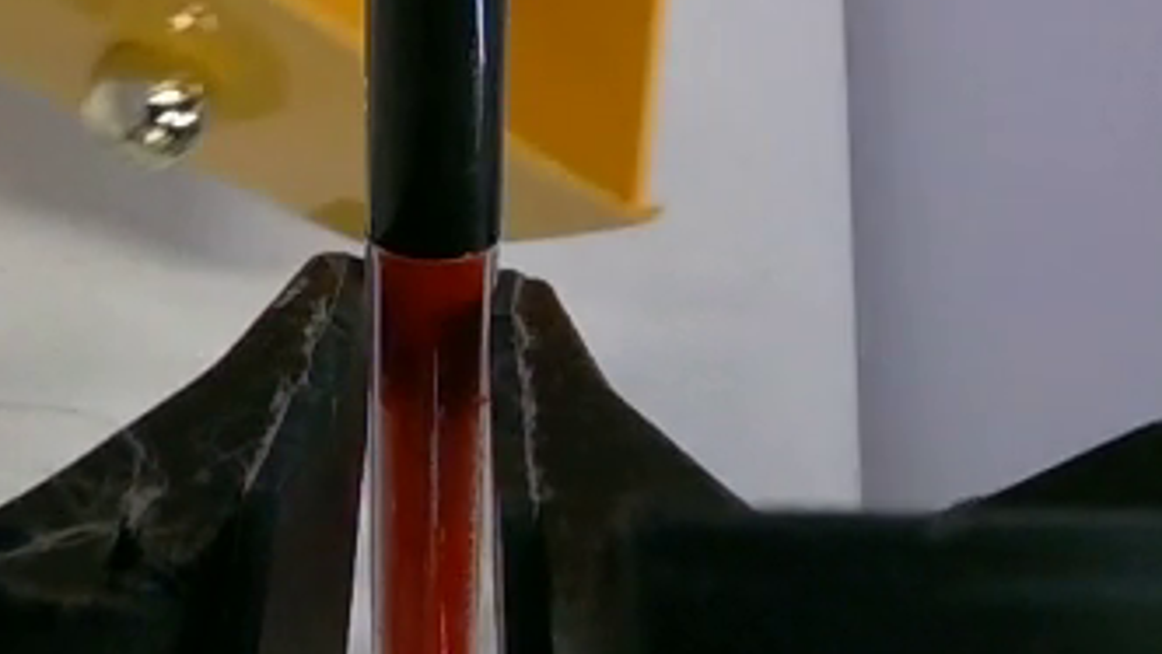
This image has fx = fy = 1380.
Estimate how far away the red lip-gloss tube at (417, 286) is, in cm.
12.8
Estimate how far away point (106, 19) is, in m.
0.23
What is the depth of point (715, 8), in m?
0.73
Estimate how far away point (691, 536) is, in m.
0.03
